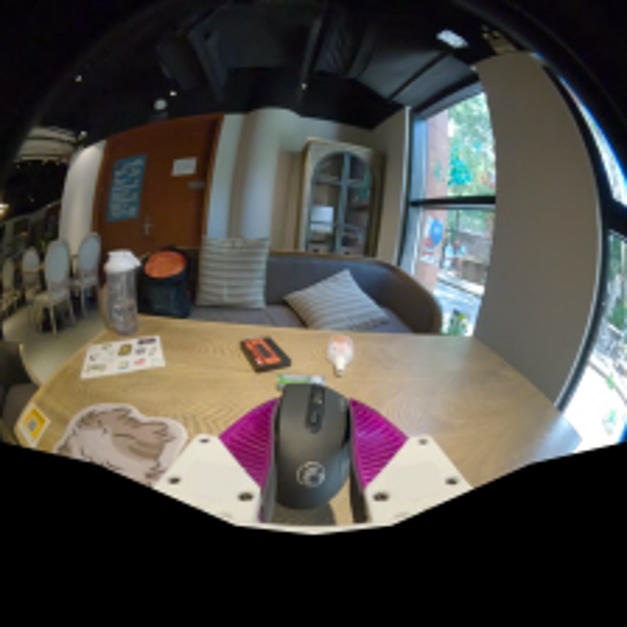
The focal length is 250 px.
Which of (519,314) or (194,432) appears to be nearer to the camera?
(194,432)

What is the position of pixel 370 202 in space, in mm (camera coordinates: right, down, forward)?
(617, -1190, 2426)

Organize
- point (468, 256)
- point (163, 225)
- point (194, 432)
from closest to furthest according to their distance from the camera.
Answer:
point (194, 432) < point (468, 256) < point (163, 225)

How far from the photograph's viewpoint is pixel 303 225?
2338mm

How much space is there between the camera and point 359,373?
512 millimetres

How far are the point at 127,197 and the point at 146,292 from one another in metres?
2.24

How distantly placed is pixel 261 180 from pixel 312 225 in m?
0.77

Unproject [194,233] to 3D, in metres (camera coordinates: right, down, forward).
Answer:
(-1.442, -0.953, 2.603)

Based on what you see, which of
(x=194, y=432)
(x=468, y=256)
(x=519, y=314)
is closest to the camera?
(x=194, y=432)

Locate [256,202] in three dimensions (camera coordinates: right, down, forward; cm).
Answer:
(-62.5, -118.5, 241.4)

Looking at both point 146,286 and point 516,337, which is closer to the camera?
point 516,337

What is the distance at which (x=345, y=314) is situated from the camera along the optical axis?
4.230ft

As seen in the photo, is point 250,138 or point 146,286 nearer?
point 146,286

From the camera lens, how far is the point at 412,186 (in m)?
1.90

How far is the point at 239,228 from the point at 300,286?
144.5 centimetres

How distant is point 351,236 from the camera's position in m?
2.58

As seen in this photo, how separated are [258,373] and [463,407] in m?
0.43

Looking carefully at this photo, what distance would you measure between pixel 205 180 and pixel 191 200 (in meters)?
0.29

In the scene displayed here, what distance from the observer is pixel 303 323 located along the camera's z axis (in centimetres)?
132.1

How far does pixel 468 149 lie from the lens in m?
1.20

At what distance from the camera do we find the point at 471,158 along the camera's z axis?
1.20 meters

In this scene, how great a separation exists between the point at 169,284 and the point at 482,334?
1.72 m

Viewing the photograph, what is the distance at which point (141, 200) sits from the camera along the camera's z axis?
222.8 cm
